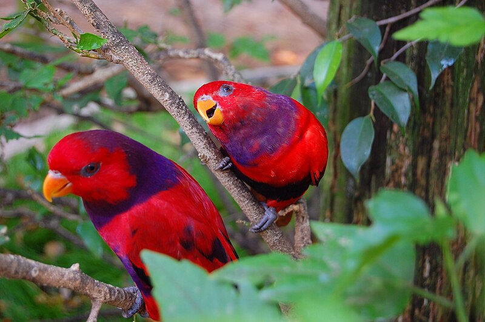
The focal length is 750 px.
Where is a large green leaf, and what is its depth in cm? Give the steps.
Location: (356, 144)
Opposite edges: (350, 172), (362, 117)
Size in the image = √((362 - 350)² + (172 - 117)²) = 56 px
Actual size ≈ 4.6 cm
Distance from the camera = focal length × actual size / size in the image = 750 × 4.6 / 56 = 61.6 cm
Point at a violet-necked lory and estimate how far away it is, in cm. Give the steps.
Location: (265, 142)
Opposite edges: (215, 82), (305, 190)
Size in the image = √((305 - 215)² + (190 - 82)²) = 141 px
Actual size ≈ 11.2 cm
Distance from the camera = focal length × actual size / size in the image = 750 × 11.2 / 141 = 59.6 cm
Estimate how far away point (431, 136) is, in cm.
63.8
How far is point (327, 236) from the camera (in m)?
0.36
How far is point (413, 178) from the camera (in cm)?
65.2
